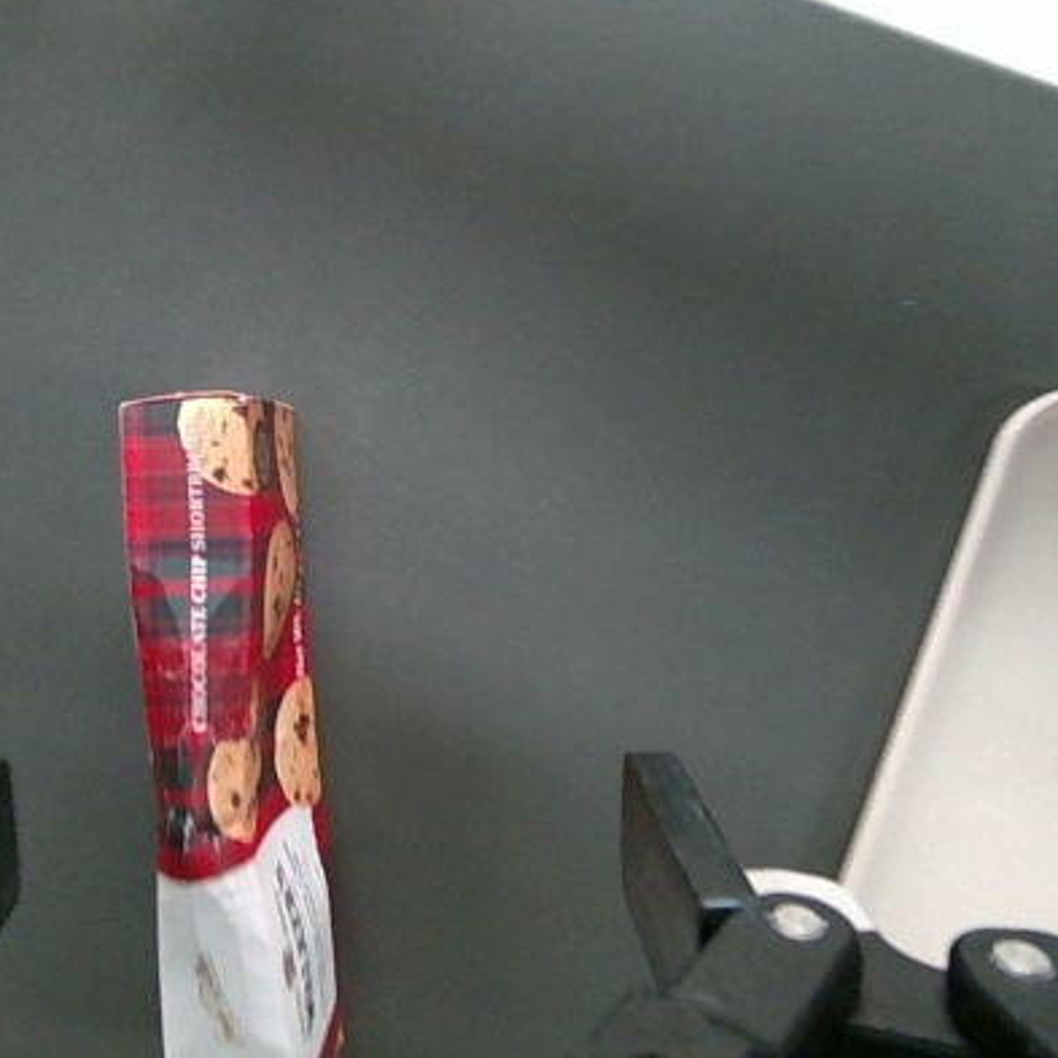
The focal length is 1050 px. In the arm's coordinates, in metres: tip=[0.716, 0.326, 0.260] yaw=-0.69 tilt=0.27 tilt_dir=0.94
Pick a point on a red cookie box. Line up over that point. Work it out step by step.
Red cookie box: pixel (224, 682)
Where the gripper would land: (363, 626)
Offset right in the picture ~ -0.042 m
Offset up in the picture ~ -0.010 m
Picture right, in the arm's axes = (cos(yaw), sin(yaw)) = (cos(-0.69), sin(-0.69)) = (0.771, -0.637)
Picture up, in the arm's axes = (-sin(yaw), cos(yaw)) = (0.637, 0.771)
Move = offset right * picture right + offset up * picture up = -0.042 * (0.771, -0.637) + (-0.010) * (0.637, 0.771) = (-0.039, 0.019) m
Goal = tip + move = (0.716, 0.326) + (-0.039, 0.019) = (0.677, 0.345) m
Distance to move = sqrt((-0.039)**2 + 0.019**2) = 0.043 m
Lined up already (within 0.02 m)? 0.043 >= 0.02, so no
